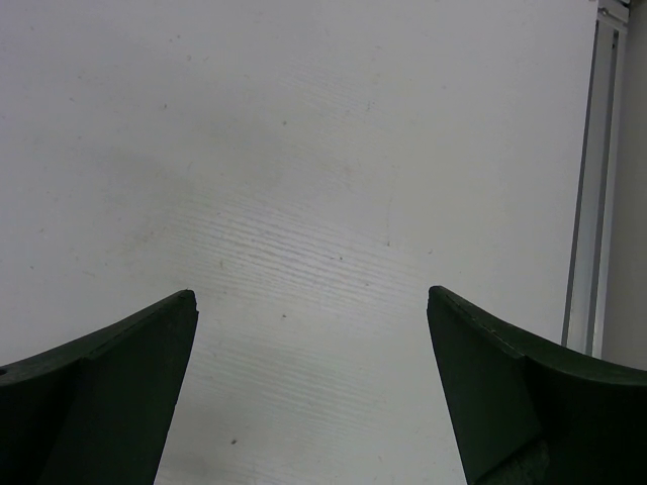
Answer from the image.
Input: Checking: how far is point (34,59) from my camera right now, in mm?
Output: 268
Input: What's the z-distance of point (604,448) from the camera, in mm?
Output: 57
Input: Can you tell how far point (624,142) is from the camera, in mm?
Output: 430
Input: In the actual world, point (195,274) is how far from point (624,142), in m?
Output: 0.462
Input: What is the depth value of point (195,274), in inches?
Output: 10.6
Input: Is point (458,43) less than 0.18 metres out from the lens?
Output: Nope
